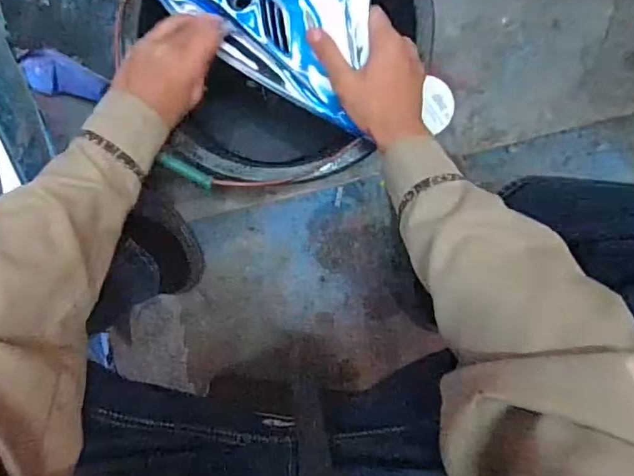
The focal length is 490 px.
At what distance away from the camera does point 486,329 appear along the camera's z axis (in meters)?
0.384

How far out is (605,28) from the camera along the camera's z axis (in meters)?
0.814

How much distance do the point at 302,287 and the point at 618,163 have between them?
1.708 feet

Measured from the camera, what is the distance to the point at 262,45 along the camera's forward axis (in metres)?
0.501

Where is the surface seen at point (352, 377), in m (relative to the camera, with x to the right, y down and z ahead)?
(0.051, 0.222, 0.813)

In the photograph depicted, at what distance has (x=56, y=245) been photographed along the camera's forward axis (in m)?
0.366

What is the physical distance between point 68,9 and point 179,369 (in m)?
0.626

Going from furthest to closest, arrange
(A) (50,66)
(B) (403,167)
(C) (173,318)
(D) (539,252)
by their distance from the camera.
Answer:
1. (C) (173,318)
2. (A) (50,66)
3. (B) (403,167)
4. (D) (539,252)

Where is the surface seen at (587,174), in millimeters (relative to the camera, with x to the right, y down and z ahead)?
(415, -101, 856)

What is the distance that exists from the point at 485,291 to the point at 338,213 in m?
0.451

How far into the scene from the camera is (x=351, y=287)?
0.828m

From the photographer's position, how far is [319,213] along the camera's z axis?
82.2 centimetres

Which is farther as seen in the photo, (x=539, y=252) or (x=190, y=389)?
(x=190, y=389)

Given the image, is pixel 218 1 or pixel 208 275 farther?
pixel 208 275

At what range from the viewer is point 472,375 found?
365 millimetres

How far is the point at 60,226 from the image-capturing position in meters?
0.373

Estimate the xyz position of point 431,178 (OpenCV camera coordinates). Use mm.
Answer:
(93, -50, 438)

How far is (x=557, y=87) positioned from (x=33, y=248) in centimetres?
78.2

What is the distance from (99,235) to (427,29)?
39.9cm

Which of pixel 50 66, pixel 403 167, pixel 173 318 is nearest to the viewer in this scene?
pixel 403 167

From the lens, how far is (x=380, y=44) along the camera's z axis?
476 millimetres

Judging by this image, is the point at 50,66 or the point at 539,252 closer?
the point at 539,252

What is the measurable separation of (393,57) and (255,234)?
415 mm
